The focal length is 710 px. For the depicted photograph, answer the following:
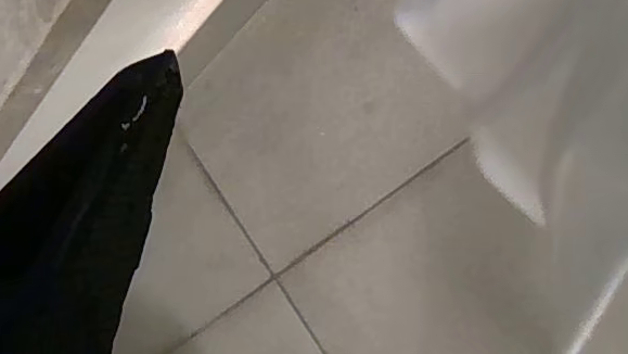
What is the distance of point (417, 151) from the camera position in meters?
0.665

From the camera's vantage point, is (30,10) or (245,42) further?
(245,42)

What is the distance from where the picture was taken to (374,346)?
2.525ft

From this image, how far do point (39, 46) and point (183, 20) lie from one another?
147 mm

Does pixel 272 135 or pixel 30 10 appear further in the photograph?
pixel 272 135

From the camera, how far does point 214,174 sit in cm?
81.8

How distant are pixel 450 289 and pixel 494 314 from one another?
4.7 centimetres

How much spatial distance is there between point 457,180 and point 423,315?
0.153 m

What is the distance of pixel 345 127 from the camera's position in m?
0.699

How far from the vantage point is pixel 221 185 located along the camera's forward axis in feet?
2.683

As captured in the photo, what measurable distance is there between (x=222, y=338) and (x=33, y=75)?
0.468m

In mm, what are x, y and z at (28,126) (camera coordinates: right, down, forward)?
(-217, -40, 562)

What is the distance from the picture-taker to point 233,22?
26.15 inches

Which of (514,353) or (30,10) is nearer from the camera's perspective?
(30,10)

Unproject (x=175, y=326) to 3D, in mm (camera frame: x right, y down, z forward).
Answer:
(-174, 186, 944)

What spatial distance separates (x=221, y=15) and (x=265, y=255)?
292 millimetres

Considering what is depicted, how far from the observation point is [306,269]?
0.788 m

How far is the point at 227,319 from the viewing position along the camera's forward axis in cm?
88.5

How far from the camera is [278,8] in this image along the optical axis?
667mm

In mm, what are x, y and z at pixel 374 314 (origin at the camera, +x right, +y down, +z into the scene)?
(63, 141, 756)

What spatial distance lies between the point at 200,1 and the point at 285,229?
11.07 inches
